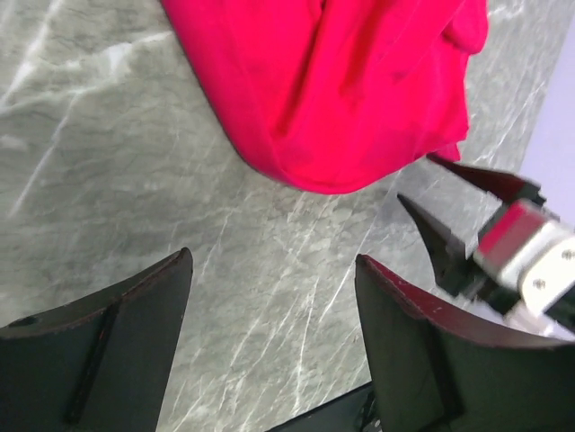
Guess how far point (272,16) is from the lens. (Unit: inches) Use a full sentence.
As far as I can tell, point (272,16) is 8 inches from the camera.
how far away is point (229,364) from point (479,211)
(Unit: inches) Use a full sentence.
The vector from point (479,211) to point (229,364) has a length of 18 inches.
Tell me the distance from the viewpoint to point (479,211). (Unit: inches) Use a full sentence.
In this image, the depth of point (479,211) is roughly 22 inches.
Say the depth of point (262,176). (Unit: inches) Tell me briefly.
Point (262,176) appears at a camera distance of 9 inches.
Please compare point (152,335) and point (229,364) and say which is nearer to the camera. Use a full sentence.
From the camera's viewpoint, the closer of point (152,335) and point (229,364) is point (152,335).
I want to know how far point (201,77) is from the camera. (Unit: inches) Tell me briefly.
The camera sees point (201,77) at a depth of 7 inches.
